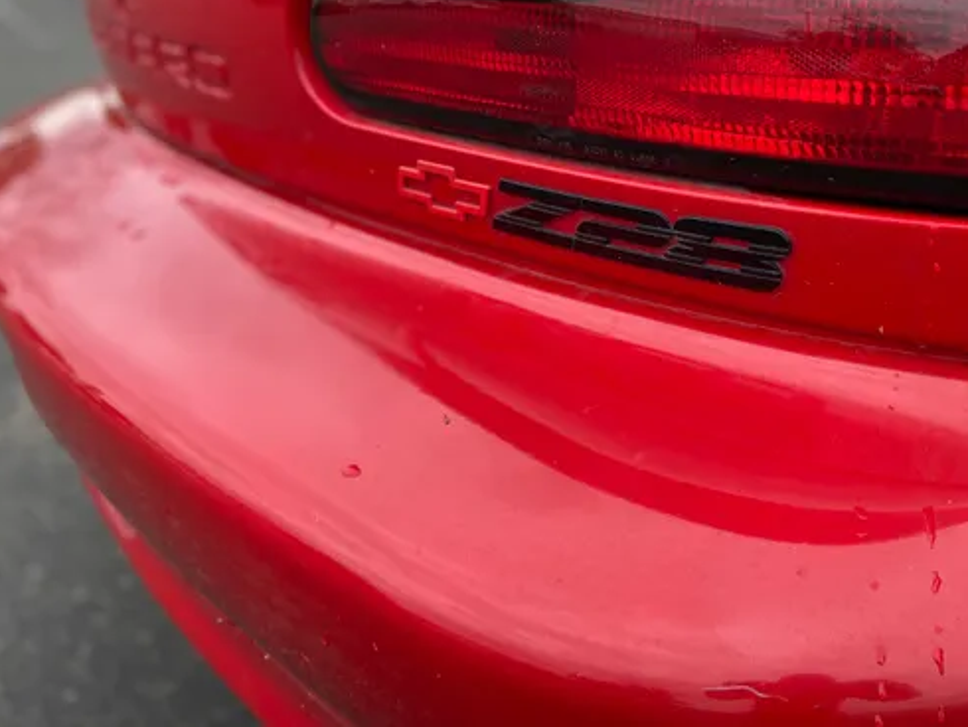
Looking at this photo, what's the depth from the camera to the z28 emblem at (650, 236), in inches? Approx. 29.7 inches.
